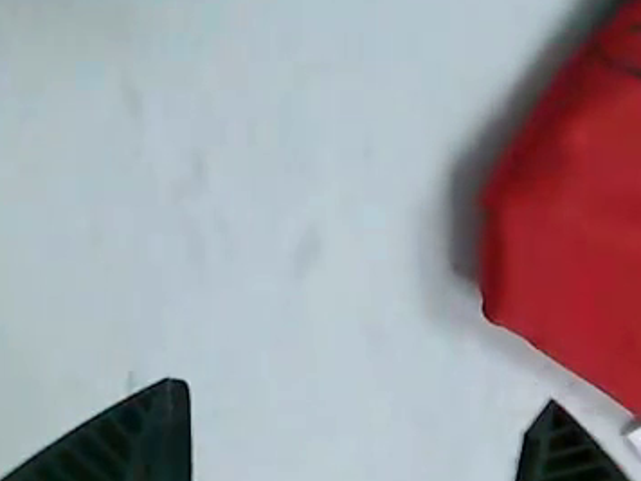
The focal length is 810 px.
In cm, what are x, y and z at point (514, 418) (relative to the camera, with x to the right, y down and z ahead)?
(6.3, 5.9, 27.2)

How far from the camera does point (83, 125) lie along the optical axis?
243 millimetres

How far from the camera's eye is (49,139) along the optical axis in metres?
0.242

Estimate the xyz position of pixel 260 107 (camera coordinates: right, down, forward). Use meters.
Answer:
(-0.018, -0.041, 0.250)

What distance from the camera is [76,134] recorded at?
0.796 feet

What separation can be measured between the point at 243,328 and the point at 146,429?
14.0 cm

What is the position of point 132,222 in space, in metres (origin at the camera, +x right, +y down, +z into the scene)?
(-0.058, -0.006, 0.248)

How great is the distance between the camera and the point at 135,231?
0.248 m

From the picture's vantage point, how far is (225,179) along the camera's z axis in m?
0.251

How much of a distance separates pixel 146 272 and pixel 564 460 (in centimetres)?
16.3

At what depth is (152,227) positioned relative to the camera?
0.816 ft

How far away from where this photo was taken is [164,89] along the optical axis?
0.245 m

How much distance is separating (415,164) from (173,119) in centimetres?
7.6

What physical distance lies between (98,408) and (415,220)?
0.117 metres

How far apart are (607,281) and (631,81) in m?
0.057

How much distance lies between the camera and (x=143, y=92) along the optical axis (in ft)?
0.802

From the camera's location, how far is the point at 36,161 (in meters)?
0.242

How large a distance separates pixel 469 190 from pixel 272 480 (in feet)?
0.369
